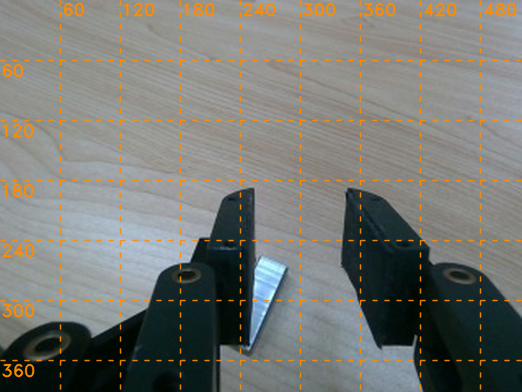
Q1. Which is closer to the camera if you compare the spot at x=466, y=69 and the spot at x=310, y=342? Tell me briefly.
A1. The spot at x=310, y=342 is the nearer one.

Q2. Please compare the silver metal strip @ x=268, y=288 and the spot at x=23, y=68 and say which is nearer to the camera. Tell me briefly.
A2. Should be the silver metal strip @ x=268, y=288.

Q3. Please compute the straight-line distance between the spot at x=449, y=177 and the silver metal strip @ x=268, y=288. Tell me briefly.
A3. Best guess: 0.105 meters.

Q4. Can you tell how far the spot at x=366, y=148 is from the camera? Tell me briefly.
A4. I'd estimate 0.182 meters.

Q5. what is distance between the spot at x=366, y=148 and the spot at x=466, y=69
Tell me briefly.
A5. 0.088 meters or so.

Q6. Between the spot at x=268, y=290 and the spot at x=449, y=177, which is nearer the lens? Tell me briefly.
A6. The spot at x=268, y=290, I think.

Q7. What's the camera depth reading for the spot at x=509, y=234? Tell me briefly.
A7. Close to 0.156 meters.

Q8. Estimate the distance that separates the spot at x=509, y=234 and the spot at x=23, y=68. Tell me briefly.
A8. The distance is about 0.287 meters.

